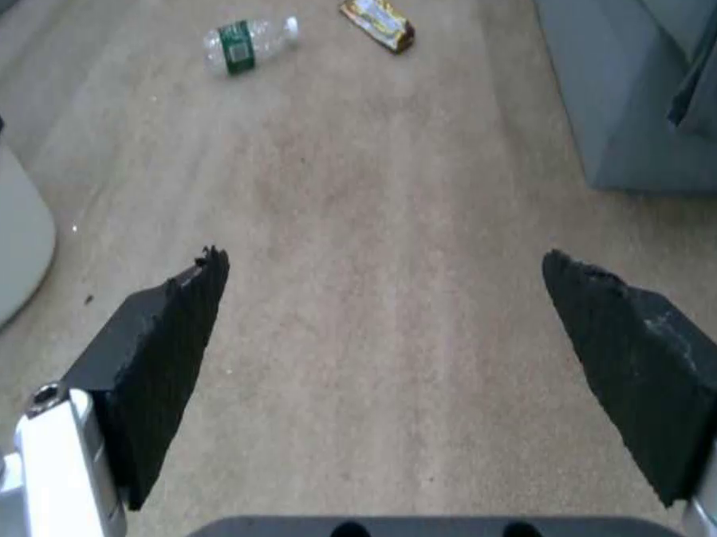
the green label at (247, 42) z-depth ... 69.3 cm
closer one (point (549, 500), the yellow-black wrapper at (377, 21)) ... Point (549, 500)
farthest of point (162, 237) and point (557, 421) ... Point (162, 237)
